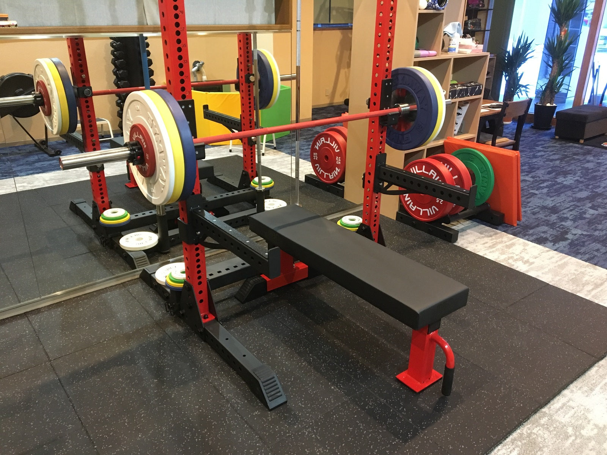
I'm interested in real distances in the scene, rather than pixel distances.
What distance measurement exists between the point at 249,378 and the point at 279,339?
33 cm

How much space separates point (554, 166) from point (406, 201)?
2.44m

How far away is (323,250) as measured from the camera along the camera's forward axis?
2.06 meters

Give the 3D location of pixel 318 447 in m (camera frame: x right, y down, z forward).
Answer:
(0.05, 0.76, 1.63)

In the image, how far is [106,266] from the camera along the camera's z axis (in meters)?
2.77

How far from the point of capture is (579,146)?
5.68 metres

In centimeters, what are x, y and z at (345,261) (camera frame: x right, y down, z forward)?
(17, 14, 196)

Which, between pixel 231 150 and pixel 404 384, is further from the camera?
pixel 231 150

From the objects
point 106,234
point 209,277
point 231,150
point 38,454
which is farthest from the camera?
point 231,150

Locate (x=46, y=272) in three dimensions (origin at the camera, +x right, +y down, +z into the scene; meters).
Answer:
(-1.45, 0.25, 2.68)

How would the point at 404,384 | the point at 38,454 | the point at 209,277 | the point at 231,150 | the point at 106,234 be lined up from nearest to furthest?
the point at 38,454 → the point at 404,384 → the point at 209,277 → the point at 106,234 → the point at 231,150

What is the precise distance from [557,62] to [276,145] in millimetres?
4633

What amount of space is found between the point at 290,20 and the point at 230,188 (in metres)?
1.35

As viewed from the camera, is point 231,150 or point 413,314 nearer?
point 413,314

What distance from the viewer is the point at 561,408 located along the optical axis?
5.93ft

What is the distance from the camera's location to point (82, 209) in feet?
10.9

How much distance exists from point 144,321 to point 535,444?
1.74 m

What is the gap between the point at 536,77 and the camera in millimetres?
7078

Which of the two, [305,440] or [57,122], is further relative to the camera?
[57,122]

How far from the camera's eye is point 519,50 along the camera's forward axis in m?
6.53

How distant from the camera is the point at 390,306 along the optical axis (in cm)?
173

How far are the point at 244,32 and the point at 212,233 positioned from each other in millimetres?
1399

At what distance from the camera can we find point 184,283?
215 cm
